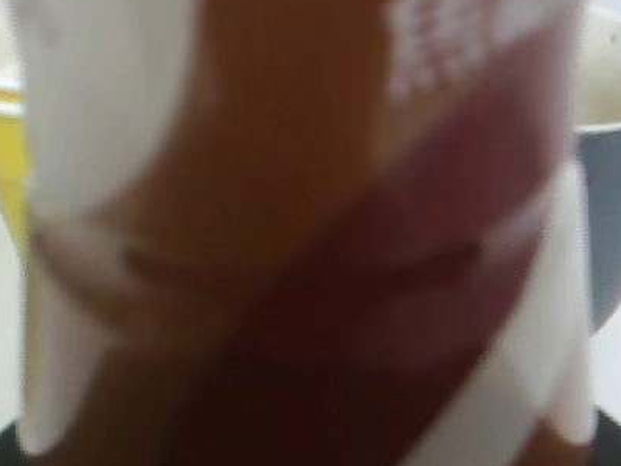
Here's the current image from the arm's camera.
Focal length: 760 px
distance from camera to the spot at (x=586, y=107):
0.219 m
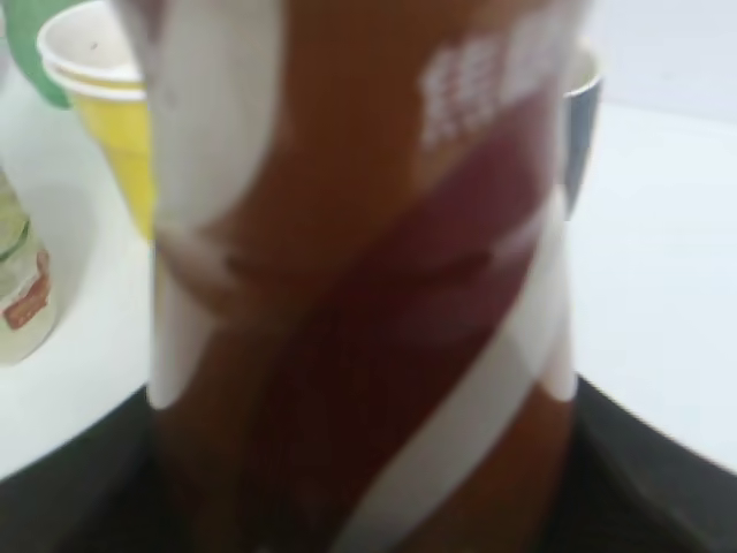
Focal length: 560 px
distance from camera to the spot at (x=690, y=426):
0.186 m
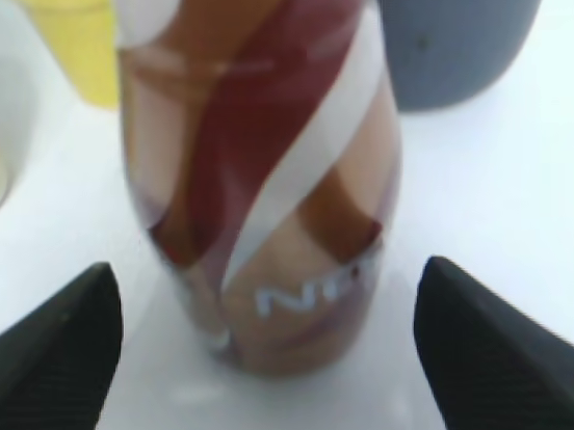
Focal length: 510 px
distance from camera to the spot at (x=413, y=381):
0.146 m
